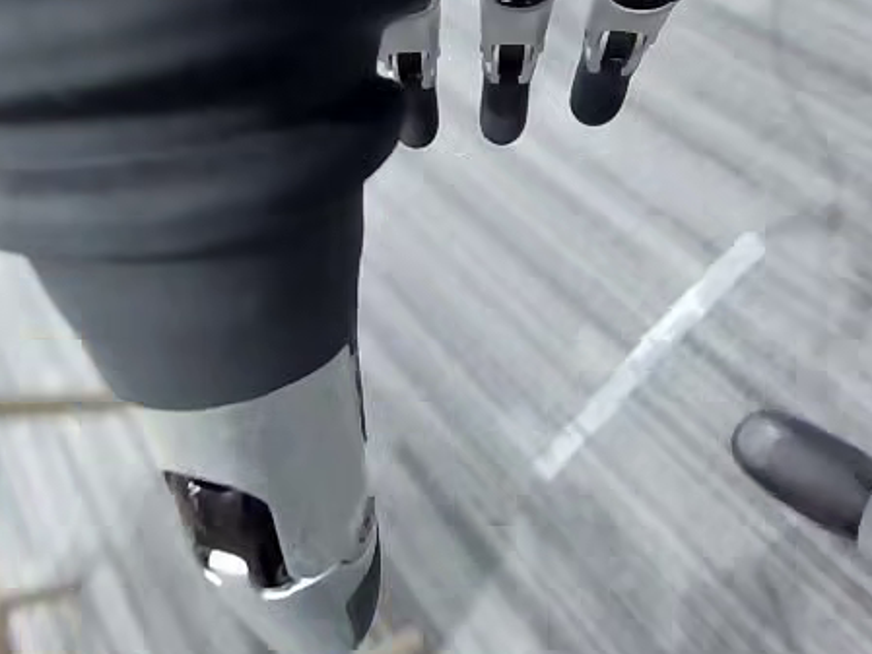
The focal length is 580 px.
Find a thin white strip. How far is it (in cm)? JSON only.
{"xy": [746, 251], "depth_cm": 56.1}
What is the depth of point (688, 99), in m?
0.620
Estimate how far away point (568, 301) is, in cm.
62.3
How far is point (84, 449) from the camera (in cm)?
88.8
